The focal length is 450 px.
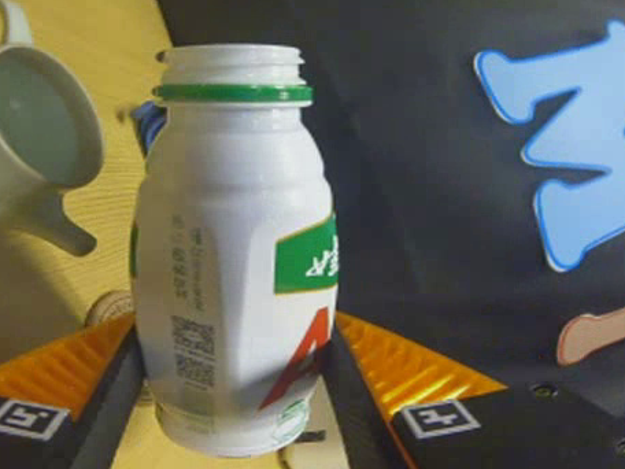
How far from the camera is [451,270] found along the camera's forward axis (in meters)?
0.571

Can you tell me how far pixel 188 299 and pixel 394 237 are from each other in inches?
19.40

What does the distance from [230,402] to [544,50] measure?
2.024ft

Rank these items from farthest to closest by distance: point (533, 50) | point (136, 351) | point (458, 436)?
point (533, 50) → point (136, 351) → point (458, 436)

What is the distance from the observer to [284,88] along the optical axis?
96 millimetres

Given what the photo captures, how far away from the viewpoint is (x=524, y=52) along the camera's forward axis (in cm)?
51.5

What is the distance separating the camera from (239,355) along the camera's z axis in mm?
110

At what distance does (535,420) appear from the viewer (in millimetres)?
78

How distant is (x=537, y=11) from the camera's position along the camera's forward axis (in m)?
0.505

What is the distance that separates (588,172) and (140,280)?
1.997ft

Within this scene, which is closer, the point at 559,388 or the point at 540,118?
the point at 559,388

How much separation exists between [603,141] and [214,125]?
2.007 feet

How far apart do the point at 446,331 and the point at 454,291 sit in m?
0.064

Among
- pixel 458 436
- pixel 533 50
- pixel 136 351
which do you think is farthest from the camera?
pixel 533 50

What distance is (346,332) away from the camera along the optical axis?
0.435 feet

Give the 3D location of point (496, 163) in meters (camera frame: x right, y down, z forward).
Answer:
(0.240, -0.096, 0.541)

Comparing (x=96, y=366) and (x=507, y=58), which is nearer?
(x=96, y=366)

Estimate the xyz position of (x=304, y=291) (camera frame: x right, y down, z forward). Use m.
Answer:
(-0.001, 0.016, 0.111)

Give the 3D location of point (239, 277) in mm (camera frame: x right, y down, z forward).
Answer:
(-16, 11, 101)

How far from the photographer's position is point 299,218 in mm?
103

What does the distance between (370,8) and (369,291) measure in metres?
0.425

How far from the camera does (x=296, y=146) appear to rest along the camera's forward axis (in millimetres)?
103
